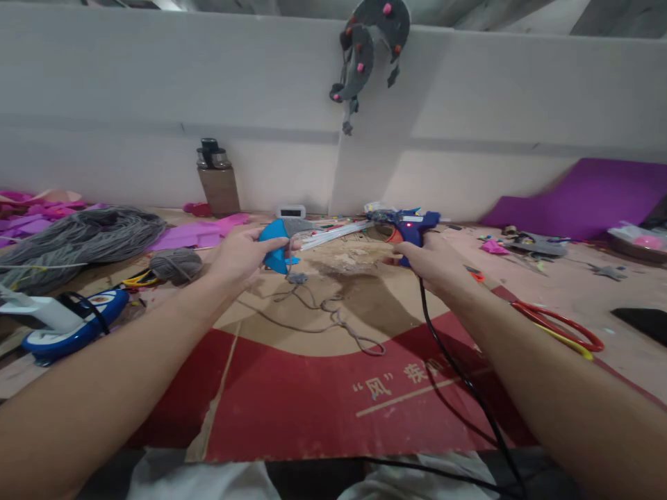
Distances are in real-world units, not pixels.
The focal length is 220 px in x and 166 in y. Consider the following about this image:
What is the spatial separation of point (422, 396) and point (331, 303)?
162 millimetres

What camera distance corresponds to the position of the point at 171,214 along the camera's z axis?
58.2 centimetres

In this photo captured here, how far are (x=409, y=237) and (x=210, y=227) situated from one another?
0.428 m

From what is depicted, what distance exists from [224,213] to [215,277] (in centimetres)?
45.4

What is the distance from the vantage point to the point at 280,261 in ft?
1.015

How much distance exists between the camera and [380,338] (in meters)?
0.288

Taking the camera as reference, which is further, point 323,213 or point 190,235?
point 323,213

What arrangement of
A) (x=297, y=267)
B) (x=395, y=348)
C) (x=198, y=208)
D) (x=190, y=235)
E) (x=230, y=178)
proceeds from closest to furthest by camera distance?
(x=395, y=348), (x=297, y=267), (x=190, y=235), (x=230, y=178), (x=198, y=208)

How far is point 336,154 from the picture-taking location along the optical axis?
518 mm

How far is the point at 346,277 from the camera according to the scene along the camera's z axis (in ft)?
1.311

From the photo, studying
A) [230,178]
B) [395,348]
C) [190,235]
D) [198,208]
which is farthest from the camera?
[198,208]

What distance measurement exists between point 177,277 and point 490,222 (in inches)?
33.41

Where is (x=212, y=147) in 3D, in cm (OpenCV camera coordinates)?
(-27.5, -30.6, 46.6)

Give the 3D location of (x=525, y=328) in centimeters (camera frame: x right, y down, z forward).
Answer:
(17.8, 9.7, 22.8)

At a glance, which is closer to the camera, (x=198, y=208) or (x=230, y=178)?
(x=230, y=178)

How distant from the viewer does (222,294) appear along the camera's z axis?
0.233m

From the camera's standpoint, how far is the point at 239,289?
25.3 cm

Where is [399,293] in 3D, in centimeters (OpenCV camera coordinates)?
(10.7, 9.5, 38.2)

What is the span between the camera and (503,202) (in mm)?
706

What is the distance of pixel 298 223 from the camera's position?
1.075 feet

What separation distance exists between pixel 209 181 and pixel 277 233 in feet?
1.199

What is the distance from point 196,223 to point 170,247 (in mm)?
95
